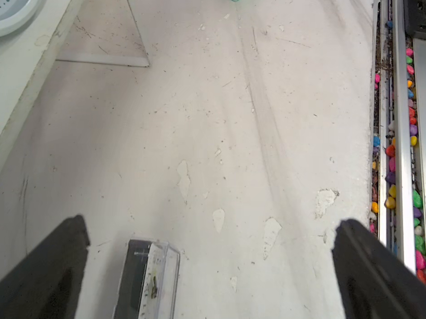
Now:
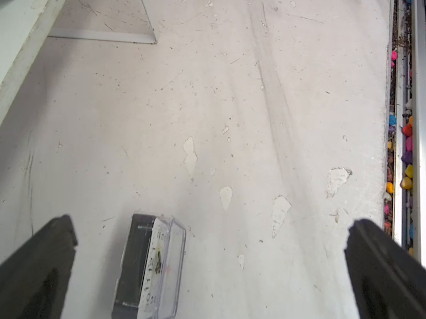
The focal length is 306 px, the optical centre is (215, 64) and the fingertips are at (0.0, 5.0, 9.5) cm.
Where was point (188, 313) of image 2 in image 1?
out of view
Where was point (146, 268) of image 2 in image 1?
[142, 294]
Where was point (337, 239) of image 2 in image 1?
[326, 259]
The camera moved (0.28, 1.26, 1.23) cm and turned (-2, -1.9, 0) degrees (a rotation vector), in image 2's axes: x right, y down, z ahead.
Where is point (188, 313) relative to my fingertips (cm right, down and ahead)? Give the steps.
In image 1: out of view, so can't triangulate
Estimated depth ≈ 22.6 cm
Right of the camera ≈ -2.0 cm
Down from the camera ≈ 17.4 cm
From the fingertips = (right, down, depth) - fingertips = (-2.0, 17.4, 22.6) - (0.0, 5.0, 9.5) = (-2.0, 12.4, 13.1) cm
Would closing now pinch that exact spot? no
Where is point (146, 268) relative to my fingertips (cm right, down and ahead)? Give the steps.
In image 1: (142, 294)
Lens distortion: small
With the camera's turn undone = (142, 294) rotated by (2, 1.9, 0) degrees = (154, 276)
Shift in x = 154 - 146 = 8 px, too small to triangulate
Estimated depth ≈ 19.6 cm
Right of the camera ≈ -4.4 cm
Down from the camera ≈ 12.3 cm
From the fingertips = (right, down, depth) - fingertips = (-4.4, 12.3, 19.6) - (0.0, 5.0, 9.5) = (-4.4, 7.3, 10.1) cm
Would closing now pinch that exact spot? no
